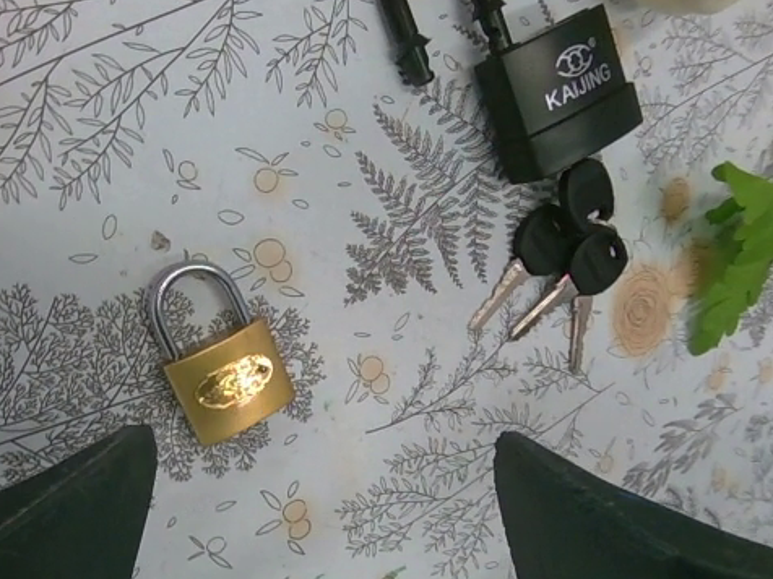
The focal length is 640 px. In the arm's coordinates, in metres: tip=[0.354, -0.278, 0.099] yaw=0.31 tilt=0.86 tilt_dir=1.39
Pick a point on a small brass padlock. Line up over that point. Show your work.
Small brass padlock: at (229, 380)
Where the gripper would land: (226, 397)
Error right in the picture ≈ 0.001 m
Error up in the picture ≈ 0.006 m
Picture right, in the arm's axes = (cos(yaw), sin(yaw)) = (cos(0.31), sin(0.31)) = (0.952, 0.305)
Picture up, in the arm's axes = (-sin(yaw), cos(yaw)) = (-0.305, 0.952)
Move = error right × picture right + error up × picture up = 0.001 × (0.952, 0.305) + 0.006 × (-0.305, 0.952) = (-0.001, 0.006) m
New position = tip + move = (0.354, -0.278) + (-0.001, 0.006) = (0.353, -0.272) m
Length of the move = √((-0.001)² + 0.006²) = 0.006 m
Lined up to begin with (within 0.02 m)? 0.006 < 0.02, so yes
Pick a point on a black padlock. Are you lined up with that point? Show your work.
Black padlock: at (561, 94)
Where the gripper would land: (226, 397)
Error right in the picture ≈ 0.121 m
Error up in the picture ≈ 0.105 m
Picture right, in the arm's axes = (cos(yaw), sin(yaw)) = (cos(0.31), sin(0.31)) = (0.952, 0.305)
Picture up, in the arm's axes = (-sin(yaw), cos(yaw)) = (-0.305, 0.952)
Move = error right × picture right + error up × picture up = 0.121 × (0.952, 0.305) + 0.105 × (-0.305, 0.952) = (0.083, 0.137) m
New position = tip + move = (0.354, -0.278) + (0.083, 0.137) = (0.437, -0.141) m
Length of the move = √(0.083² + 0.137²) = 0.160 m
Lined up (within 0.02 m)? 0.160 ≥ 0.02, so no
